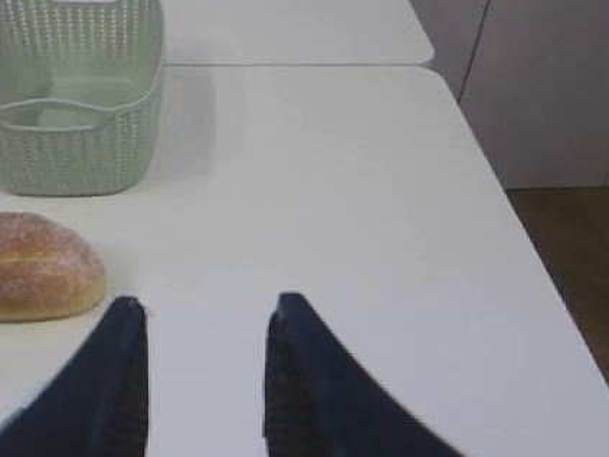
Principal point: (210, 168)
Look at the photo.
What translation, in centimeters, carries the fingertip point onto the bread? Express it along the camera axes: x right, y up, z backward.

(-12.1, -3.6, -31.2)

